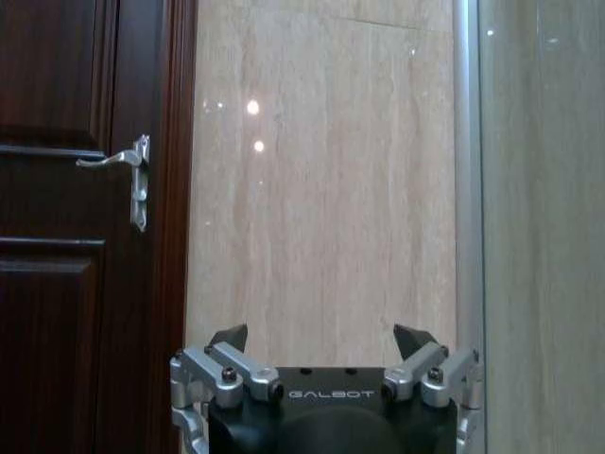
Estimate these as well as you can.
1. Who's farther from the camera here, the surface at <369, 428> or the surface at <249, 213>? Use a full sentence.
In terms of distance to the camera, between the surface at <369, 428> and the surface at <249, 213> the larger belongs to the surface at <249, 213>.
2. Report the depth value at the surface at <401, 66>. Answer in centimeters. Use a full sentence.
From where the picture was taken, the surface at <401, 66> is about 59.6 cm away.
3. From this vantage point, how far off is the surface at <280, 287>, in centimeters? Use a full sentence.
As far as I can tell, the surface at <280, 287> is 54.2 cm from the camera.
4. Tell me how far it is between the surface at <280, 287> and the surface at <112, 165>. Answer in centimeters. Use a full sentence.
The surface at <280, 287> and the surface at <112, 165> sit about 37.6 cm from each other.
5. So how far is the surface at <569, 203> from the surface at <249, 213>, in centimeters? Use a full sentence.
The real-world distance between the surface at <569, 203> and the surface at <249, 213> is approximately 64.4 cm.
